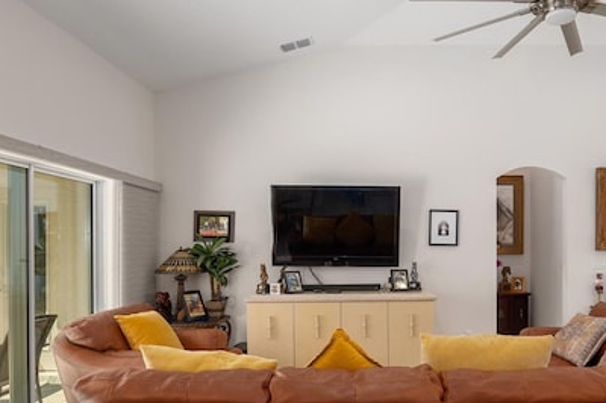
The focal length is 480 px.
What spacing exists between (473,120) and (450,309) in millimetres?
2146

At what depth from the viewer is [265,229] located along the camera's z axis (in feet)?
17.7

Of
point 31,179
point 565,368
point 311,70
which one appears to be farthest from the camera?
point 311,70

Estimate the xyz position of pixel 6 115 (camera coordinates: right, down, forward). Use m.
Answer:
(-1.86, -0.52, 3.44)

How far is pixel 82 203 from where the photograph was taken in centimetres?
466

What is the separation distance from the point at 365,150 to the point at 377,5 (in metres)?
1.46

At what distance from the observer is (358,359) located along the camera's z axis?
6.36ft

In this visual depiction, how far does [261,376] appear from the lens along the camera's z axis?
1658mm

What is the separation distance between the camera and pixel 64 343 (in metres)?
2.94

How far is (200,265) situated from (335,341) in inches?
132

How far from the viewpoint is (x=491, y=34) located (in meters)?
5.13

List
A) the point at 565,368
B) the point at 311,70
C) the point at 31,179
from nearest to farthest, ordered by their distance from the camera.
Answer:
the point at 565,368 < the point at 31,179 < the point at 311,70

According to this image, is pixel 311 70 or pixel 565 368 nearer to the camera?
pixel 565 368

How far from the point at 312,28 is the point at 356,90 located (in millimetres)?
879

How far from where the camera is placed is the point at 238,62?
5.36m

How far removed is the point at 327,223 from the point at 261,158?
1.07m

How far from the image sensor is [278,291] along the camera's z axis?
5.02 metres

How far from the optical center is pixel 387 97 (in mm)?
5390

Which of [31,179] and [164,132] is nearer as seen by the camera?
[31,179]

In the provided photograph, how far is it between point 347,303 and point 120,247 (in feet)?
7.30

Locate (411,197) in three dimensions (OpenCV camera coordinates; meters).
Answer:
(1.23, -0.04, 5.26)

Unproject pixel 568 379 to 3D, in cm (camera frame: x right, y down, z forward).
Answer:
(91, 61, 148)

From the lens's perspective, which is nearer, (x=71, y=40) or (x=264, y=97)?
(x=71, y=40)
